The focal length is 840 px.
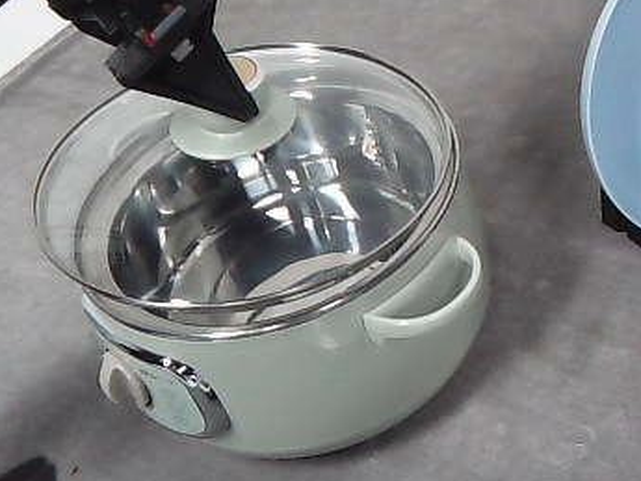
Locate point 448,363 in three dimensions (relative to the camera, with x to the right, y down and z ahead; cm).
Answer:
(7.5, 7.2, 48.4)

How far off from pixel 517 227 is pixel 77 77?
0.561m

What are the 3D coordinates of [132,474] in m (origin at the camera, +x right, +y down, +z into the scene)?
(-0.121, 0.152, 0.546)

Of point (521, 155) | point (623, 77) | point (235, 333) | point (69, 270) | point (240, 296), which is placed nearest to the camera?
point (235, 333)

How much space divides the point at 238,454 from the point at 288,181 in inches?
7.70

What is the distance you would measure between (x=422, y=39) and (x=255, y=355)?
19.48 inches

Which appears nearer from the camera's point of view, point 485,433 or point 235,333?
point 235,333

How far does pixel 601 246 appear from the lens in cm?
58.2

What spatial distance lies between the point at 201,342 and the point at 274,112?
0.140 m

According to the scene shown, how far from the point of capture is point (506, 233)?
0.615 meters

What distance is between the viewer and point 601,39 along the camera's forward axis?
0.481m

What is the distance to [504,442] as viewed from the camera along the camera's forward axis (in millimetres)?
491

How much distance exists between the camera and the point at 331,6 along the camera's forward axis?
3.045 feet

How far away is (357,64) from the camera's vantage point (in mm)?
555

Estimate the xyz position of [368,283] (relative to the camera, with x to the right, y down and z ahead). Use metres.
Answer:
(0.025, 0.022, 0.424)

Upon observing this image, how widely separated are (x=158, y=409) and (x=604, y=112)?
1.041 feet

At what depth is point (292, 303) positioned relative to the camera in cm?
42.2

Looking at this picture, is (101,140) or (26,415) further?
(26,415)

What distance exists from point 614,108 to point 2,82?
0.726m

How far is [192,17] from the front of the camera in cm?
42.4

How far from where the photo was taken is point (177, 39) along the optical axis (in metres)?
0.424

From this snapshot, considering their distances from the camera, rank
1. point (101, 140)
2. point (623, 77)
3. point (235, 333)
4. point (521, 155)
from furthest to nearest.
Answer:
1. point (521, 155)
2. point (101, 140)
3. point (623, 77)
4. point (235, 333)

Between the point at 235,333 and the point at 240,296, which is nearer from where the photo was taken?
the point at 235,333
